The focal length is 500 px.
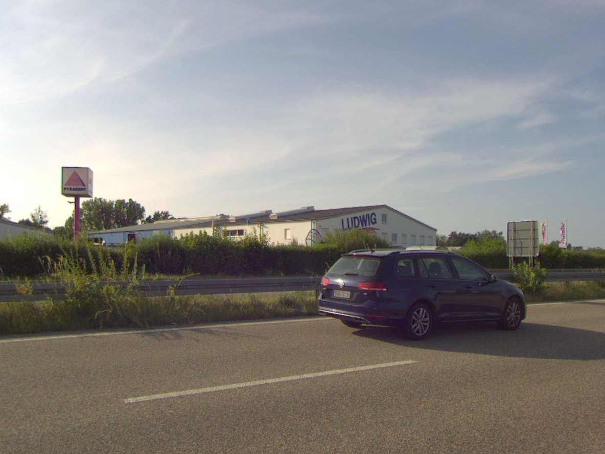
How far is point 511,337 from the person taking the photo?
29.7 feet

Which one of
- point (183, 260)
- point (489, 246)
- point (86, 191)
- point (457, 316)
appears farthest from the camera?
point (489, 246)

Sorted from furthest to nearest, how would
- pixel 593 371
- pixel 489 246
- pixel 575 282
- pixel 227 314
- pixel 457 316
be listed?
pixel 489 246 > pixel 575 282 > pixel 227 314 > pixel 457 316 > pixel 593 371

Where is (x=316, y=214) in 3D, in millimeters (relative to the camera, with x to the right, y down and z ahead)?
(1522, -1333, 61203)

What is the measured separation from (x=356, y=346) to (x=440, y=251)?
42.2 meters

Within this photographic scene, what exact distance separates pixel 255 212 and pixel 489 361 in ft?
239

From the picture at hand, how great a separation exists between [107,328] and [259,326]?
8.68 ft

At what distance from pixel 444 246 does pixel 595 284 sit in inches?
1094

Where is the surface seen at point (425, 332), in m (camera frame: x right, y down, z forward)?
(2.11, 1.77, 9.08)

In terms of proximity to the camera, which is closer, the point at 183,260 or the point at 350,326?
the point at 350,326

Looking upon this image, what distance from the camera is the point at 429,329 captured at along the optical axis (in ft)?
31.4

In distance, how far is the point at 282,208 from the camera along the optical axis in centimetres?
7142

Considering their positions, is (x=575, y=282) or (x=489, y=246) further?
(x=489, y=246)

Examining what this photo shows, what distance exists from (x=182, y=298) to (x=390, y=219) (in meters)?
65.2

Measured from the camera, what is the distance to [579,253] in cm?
5775

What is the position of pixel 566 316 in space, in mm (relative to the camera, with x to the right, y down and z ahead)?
(5815, 1938, 12023)

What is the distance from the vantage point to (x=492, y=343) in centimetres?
829

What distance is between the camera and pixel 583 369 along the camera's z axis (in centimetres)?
680

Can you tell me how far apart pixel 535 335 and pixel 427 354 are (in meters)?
2.94

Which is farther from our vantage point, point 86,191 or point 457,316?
point 86,191

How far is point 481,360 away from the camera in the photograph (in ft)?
23.0

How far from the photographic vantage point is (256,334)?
26.8ft

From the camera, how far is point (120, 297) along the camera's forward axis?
923 centimetres
